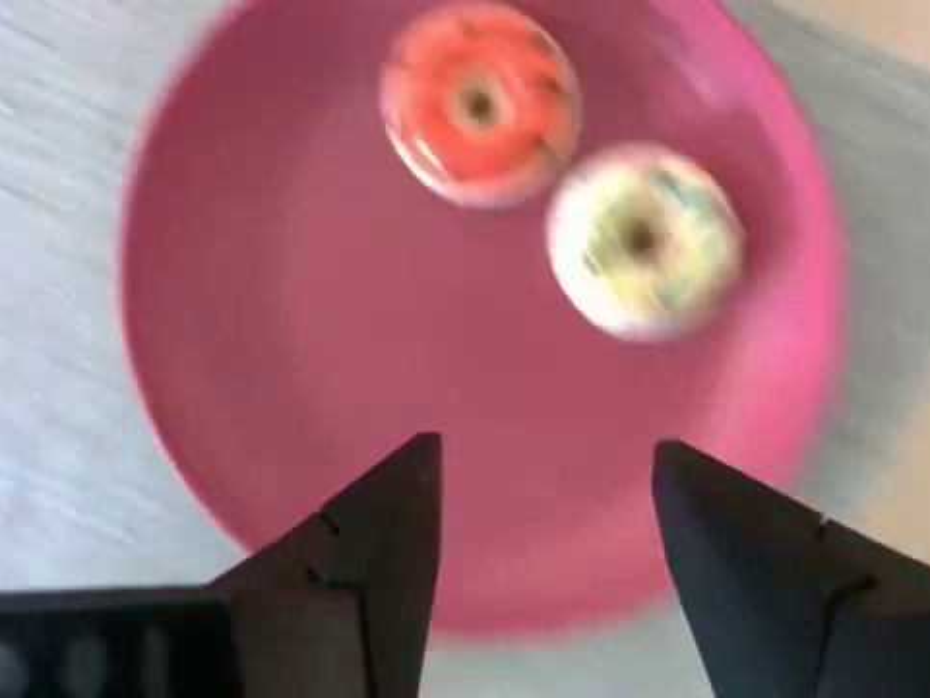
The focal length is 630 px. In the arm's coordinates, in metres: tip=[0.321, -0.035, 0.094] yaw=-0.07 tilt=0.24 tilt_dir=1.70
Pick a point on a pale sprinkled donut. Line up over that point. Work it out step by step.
Pale sprinkled donut: at (644, 239)
Spot straight below the gripper: (546, 385)
Gap right in the picture ≈ 0.025 m
Gap up in the picture ≈ 0.043 m
Picture right, in the arm's axes = (cos(yaw), sin(yaw)) = (cos(-0.07), sin(-0.07)) = (0.998, -0.070)
Picture up, in the arm's axes = (-sin(yaw), cos(yaw)) = (0.070, 0.998)
Move = gap right * picture right + gap up * picture up = 0.025 * (0.998, -0.070) + 0.043 * (0.070, 0.998) = (0.028, 0.041) m
Goal = tip + move = (0.321, -0.035) + (0.028, 0.041) = (0.349, 0.006) m
Length of the move = sqrt(0.028^2 + 0.041^2) = 0.050 m
Lined up already (within 0.02 m)? 0.050 >= 0.02, so no
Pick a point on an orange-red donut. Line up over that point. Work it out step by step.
Orange-red donut: at (479, 101)
Spot straight below the gripper: (546, 385)
Gap right in the picture ≈ -0.019 m
Gap up in the picture ≈ 0.079 m
Picture right, in the arm's axes = (cos(yaw), sin(yaw)) = (cos(-0.07), sin(-0.07)) = (0.998, -0.070)
Picture up, in the arm's axes = (-sin(yaw), cos(yaw)) = (0.070, 0.998)
Move = gap right * picture right + gap up * picture up = -0.019 * (0.998, -0.070) + 0.079 * (0.070, 0.998) = (-0.013, 0.080) m
Goal = tip + move = (0.321, -0.035) + (-0.013, 0.080) = (0.308, 0.045) m
Length of the move = sqrt((-0.013)^2 + 0.080^2) = 0.081 m
Lined up already (within 0.02 m)? 0.081 >= 0.02, so no
